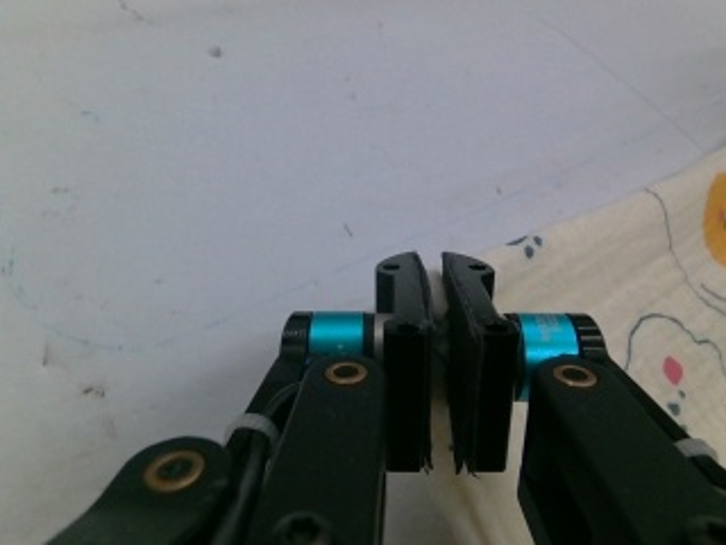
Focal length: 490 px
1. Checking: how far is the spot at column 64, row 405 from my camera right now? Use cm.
11.7 centimeters.
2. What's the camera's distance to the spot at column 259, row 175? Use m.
0.170 meters.
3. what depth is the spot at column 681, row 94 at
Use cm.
26.7 centimeters.
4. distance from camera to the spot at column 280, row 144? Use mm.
181 millimeters.
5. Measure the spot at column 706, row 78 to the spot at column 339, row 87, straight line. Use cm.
23.2 centimeters.
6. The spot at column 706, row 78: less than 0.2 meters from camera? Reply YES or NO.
NO.
